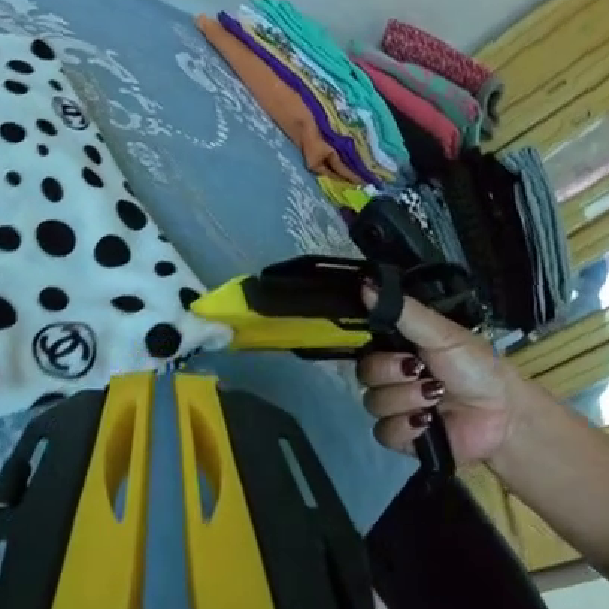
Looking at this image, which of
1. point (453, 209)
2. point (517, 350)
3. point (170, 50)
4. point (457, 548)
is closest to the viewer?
point (457, 548)

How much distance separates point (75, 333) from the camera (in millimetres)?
276

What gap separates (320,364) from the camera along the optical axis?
584 millimetres

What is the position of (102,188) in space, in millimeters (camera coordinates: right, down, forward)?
(-182, -117, 361)

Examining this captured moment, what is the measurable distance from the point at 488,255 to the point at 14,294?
1477 mm

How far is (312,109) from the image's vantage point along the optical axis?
3.332 ft

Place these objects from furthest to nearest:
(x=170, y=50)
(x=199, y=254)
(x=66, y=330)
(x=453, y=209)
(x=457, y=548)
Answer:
(x=453, y=209) → (x=170, y=50) → (x=457, y=548) → (x=199, y=254) → (x=66, y=330)

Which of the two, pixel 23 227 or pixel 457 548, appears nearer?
pixel 23 227

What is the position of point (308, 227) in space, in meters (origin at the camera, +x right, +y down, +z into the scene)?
(0.011, -0.148, 0.827)

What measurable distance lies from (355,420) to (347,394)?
0.039 metres

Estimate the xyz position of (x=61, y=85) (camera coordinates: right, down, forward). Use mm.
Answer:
(-258, -275, 411)

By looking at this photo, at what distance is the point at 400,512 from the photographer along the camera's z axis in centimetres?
67.0

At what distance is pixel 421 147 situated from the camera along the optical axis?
1.529m

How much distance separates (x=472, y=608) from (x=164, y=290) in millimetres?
675

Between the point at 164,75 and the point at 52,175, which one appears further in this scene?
the point at 164,75

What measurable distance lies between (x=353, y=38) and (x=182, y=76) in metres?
1.155

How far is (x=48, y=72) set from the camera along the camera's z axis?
402 mm

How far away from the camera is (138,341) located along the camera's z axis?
0.991ft

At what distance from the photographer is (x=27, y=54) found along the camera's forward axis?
39.0 cm

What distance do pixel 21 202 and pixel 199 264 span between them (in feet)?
0.726

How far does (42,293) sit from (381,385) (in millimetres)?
255

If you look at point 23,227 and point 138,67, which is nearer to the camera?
point 23,227

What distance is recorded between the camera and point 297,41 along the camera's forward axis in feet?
3.413
